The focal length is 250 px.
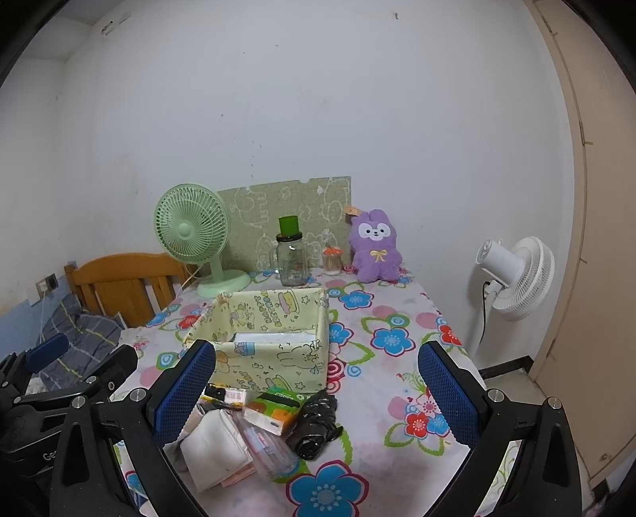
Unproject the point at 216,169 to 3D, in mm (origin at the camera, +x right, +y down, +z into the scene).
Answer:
(-322, -331, 693)

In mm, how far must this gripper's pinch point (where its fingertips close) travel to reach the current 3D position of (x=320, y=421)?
167

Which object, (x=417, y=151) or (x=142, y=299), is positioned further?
(x=142, y=299)

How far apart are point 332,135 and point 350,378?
645 mm

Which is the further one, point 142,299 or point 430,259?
point 142,299

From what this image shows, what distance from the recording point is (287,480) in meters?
0.19

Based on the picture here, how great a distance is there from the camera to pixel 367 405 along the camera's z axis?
289 millimetres

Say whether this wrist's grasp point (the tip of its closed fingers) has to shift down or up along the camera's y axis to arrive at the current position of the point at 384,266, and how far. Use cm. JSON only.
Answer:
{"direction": "up", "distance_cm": 5.2}

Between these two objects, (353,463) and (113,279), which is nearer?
(353,463)

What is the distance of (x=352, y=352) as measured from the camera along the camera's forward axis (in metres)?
0.40

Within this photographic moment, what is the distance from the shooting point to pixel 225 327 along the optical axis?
1.360ft

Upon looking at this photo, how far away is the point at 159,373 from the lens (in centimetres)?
35.8

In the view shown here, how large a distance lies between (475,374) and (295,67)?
894 mm

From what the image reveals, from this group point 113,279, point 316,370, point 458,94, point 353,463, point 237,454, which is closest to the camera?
point 237,454

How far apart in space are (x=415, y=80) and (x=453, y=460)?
0.92 metres

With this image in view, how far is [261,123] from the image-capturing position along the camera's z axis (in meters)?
0.64

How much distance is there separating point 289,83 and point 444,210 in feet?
2.10

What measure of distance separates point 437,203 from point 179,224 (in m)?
0.76

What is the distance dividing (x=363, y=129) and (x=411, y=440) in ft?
2.46

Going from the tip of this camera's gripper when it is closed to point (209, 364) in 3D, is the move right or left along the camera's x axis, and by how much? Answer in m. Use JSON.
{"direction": "left", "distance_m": 0.049}

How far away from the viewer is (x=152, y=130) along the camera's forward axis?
0.63m

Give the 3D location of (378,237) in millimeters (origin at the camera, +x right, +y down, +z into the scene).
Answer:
(169, -96, 646)

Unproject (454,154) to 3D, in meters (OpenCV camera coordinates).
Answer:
(0.451, -0.385, 0.638)

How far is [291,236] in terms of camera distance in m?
0.63

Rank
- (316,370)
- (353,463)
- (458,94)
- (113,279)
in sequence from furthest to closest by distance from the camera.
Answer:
(113,279)
(458,94)
(316,370)
(353,463)

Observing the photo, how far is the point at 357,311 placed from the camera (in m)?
0.52

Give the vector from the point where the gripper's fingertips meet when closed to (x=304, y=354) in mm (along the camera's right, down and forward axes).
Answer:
(-15, 64, 158)
